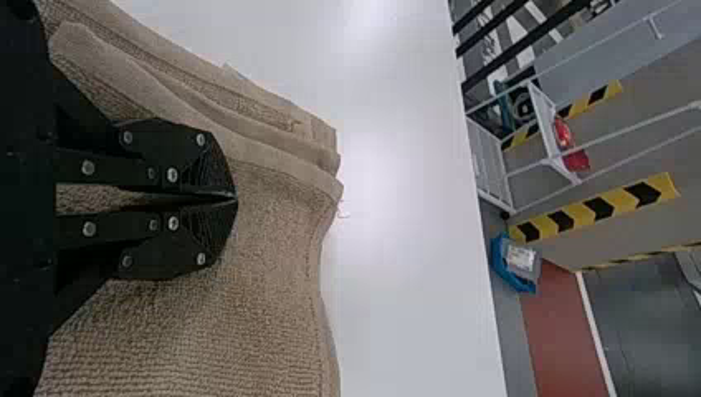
<question>Check which of the spot at (475, 58) and the spot at (480, 268) is farther from the camera.</question>
<answer>the spot at (475, 58)</answer>
<question>Check which of the spot at (622, 260) and the spot at (262, 57) is farther from the camera.</question>
<answer>the spot at (622, 260)</answer>
<question>Check which of the spot at (359, 148) and the spot at (197, 23) is farther from the camera.</question>
<answer>the spot at (359, 148)</answer>
<question>Looking at this photo, what's the depth of the spot at (344, 348)? Measure in centimeters.</question>
<answer>23.4 cm</answer>
<question>Checking: how far is the spot at (622, 260) from the spot at (344, 348)? Measure in centimeters.</question>
<answer>274.7 cm</answer>
